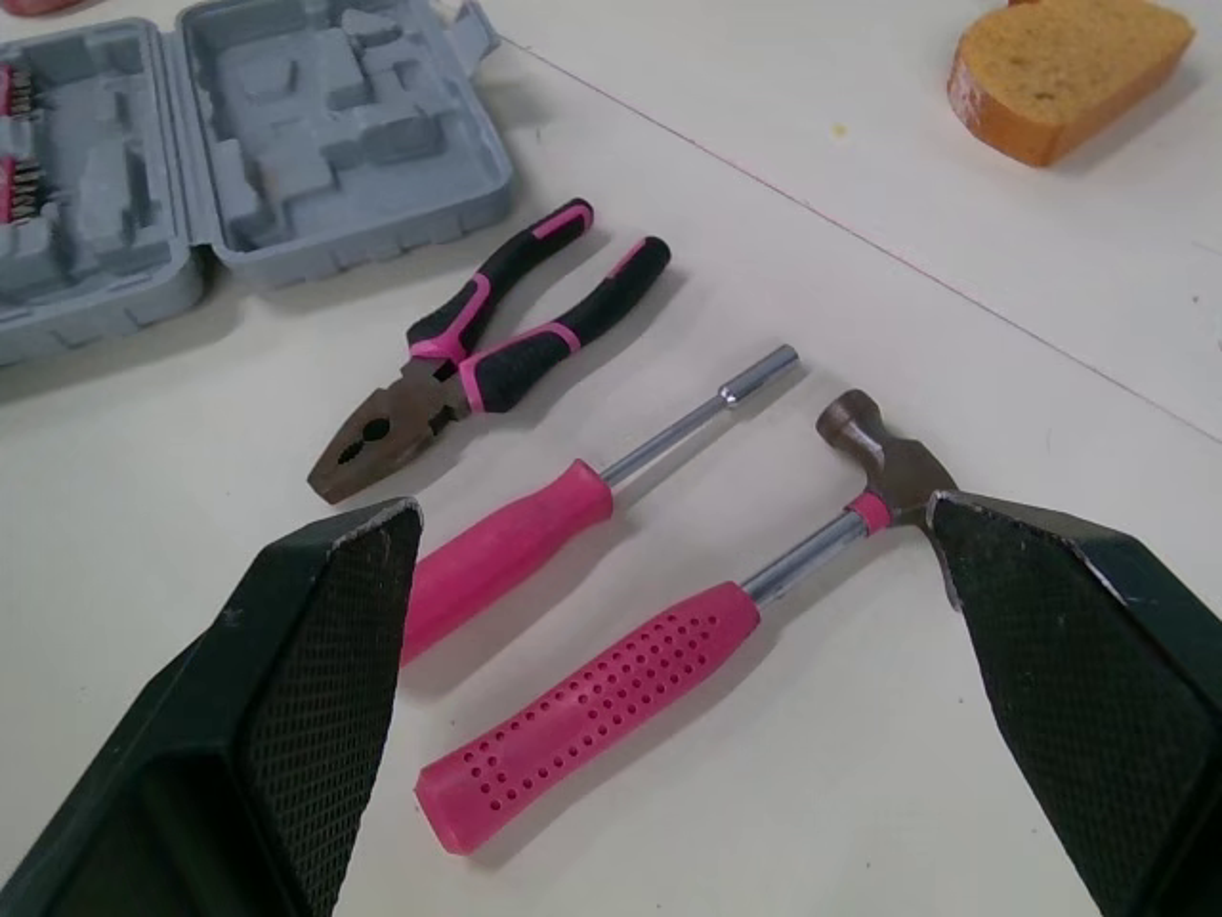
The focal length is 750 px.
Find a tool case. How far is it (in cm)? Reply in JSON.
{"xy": [298, 138], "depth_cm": 33.9}
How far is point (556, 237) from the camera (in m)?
0.297
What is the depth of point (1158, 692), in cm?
6.0
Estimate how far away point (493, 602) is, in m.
0.224
